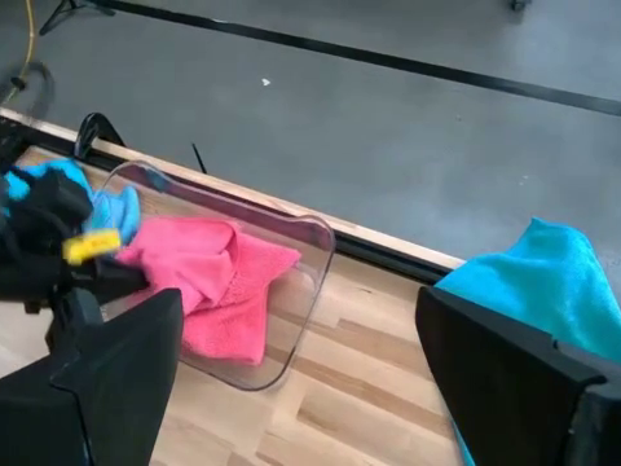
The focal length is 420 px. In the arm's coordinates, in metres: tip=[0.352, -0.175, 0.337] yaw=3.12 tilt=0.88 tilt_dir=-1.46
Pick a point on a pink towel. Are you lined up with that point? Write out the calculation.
Pink towel: pixel (198, 256)
Where the gripper would land if it went straight down: (328, 425)
Offset right in the image ≈ -0.121 m
Offset up in the image ≈ 0.155 m
Image right, in the arm's axes = (cos(yaw), sin(yaw)) = (cos(3.12), sin(3.12)) = (-1.000, 0.022)
Image up, in the arm's axes = (-sin(yaw), cos(yaw)) = (-0.022, -1.000)
Move = offset right · image right + offset up · image up = -0.121 · (-1.000, 0.022) + 0.155 · (-0.022, -1.000) = (0.118, -0.158) m
New position = tip + move = (0.352, -0.175) + (0.118, -0.158) = (0.470, -0.333) m
Length of the move = √(0.118² + (-0.158)²) = 0.197 m
Lined up (within 0.02 m)? 0.197 ≥ 0.02, so no
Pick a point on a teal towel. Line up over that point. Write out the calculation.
Teal towel: pixel (540, 284)
Where the gripper would land if it went straight down: (328, 425)
Offset right in the image ≈ 0.216 m
Offset up in the image ≈ 0.123 m
Image right, in the arm's axes = (cos(yaw), sin(yaw)) = (cos(3.12), sin(3.12)) = (-1.000, 0.022)
Image up, in the arm's axes = (-sin(yaw), cos(yaw)) = (-0.022, -1.000)
Move = offset right · image right + offset up · image up = 0.216 · (-1.000, 0.022) + 0.123 · (-0.022, -1.000) = (-0.219, -0.118) m
New position = tip + move = (0.352, -0.175) + (-0.219, -0.118) = (0.133, -0.293) m
Length of the move = √((-0.219)² + (-0.118)²) = 0.249 m
Lined up to begin with (within 0.02 m)? 0.249 ≥ 0.02, so no
